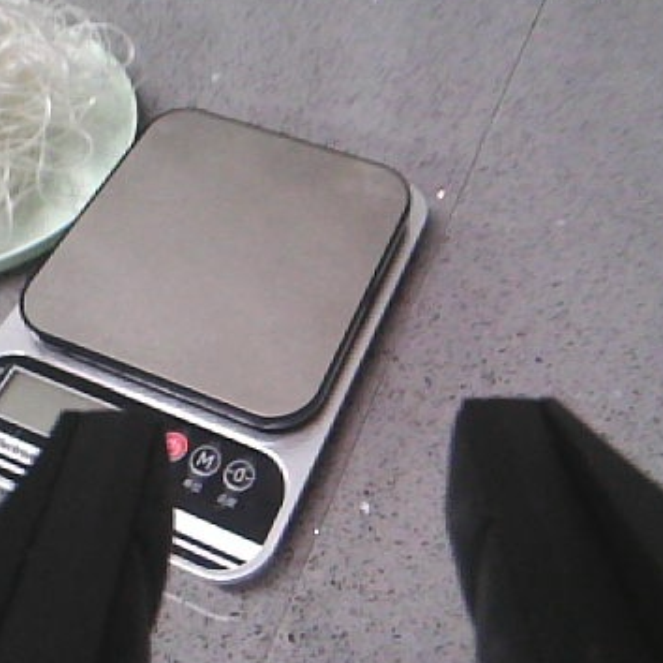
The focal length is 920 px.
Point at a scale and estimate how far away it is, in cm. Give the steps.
Position in the image: (212, 298)
Opposite edges: (47, 260), (345, 396)
Span in pixels = √((345 − 47)² + (396 − 260)²) = 328 px
Actual span ≈ 14.0 cm
Distance = focal length × actual span / span in pixels = 920 × 14.0 / 328 = 39.3 cm
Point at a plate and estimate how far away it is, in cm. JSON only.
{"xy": [42, 220], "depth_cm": 43.2}
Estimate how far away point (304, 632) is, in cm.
33.6
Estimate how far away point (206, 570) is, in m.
0.33
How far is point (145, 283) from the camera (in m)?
0.39
